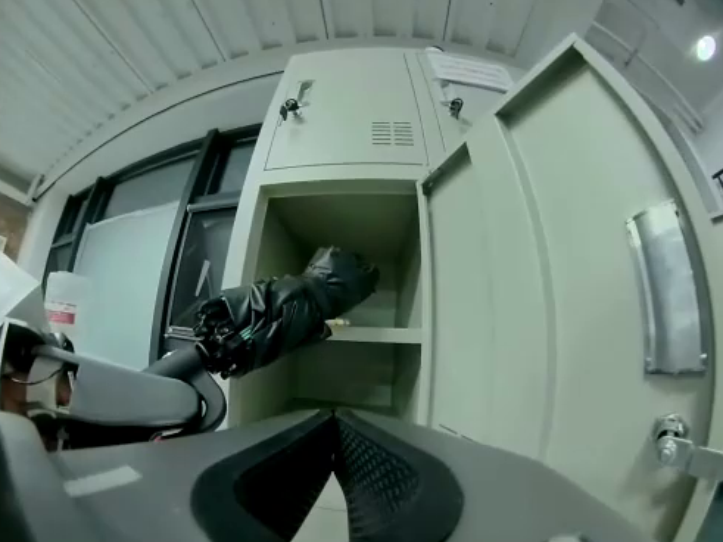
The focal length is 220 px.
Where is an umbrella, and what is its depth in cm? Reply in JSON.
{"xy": [251, 326], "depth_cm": 16.4}
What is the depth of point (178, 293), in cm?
112.2
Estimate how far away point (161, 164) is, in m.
1.432
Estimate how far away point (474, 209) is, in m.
0.193
